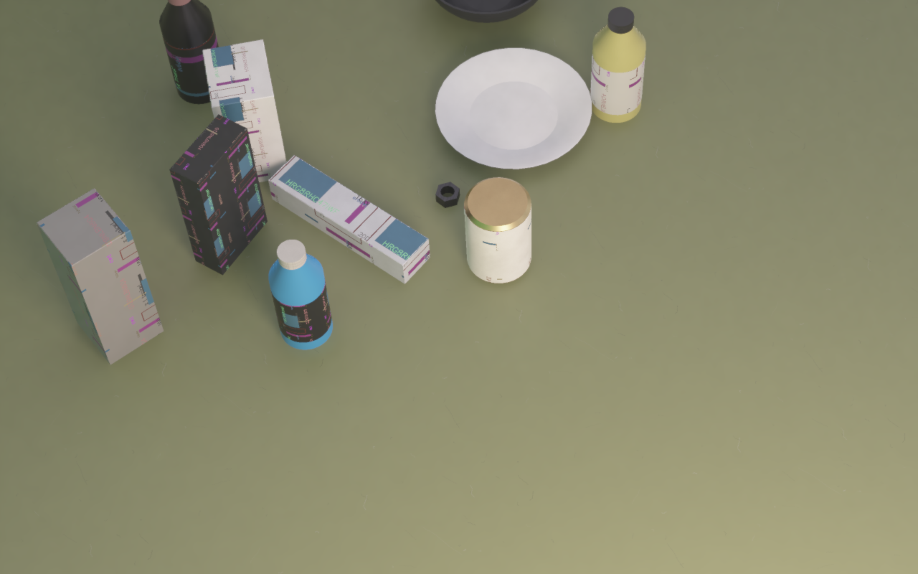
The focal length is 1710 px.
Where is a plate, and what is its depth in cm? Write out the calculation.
Position in the image: (513, 108)
Endpoints: (435, 108), (591, 108)
Span in the image = 591 - 435 = 156 px
Physical span: about 18.8 cm
Distance from the camera = focal length * physical span / span in the image = 1710 * 18.8 / 156 = 206.1 cm
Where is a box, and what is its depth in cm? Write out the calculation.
Position in the image: (247, 100)
Endpoints: (225, 117), (276, 107)
Span in the image = sqrt((276 - 225)^2 + (117 - 107)^2) = 52 px
Physical span: about 5.8 cm
Distance from the camera = focal length * physical span / span in the image = 1710 * 5.8 / 52 = 190.7 cm
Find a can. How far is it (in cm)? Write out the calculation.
Position in the image: (498, 229)
Endpoints: (497, 177), (497, 283)
Span in the image = 283 - 177 = 106 px
Physical span: about 12.4 cm
Distance from the camera = focal length * physical span / span in the image = 1710 * 12.4 / 106 = 200.0 cm
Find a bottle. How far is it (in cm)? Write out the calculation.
Position in the image: (617, 68)
Endpoints: (591, 63), (644, 66)
Span in the image = sqrt((644 - 591)^2 + (66 - 63)^2) = 53 px
Physical span: about 6.1 cm
Distance from the camera = focal length * physical span / span in the image = 1710 * 6.1 / 53 = 196.8 cm
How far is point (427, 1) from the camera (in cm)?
219.4
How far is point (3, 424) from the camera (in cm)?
186.7
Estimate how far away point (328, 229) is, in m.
1.982
